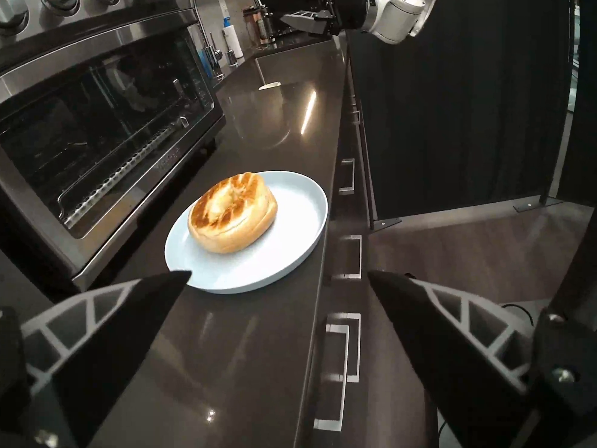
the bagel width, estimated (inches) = 4
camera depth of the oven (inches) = 10
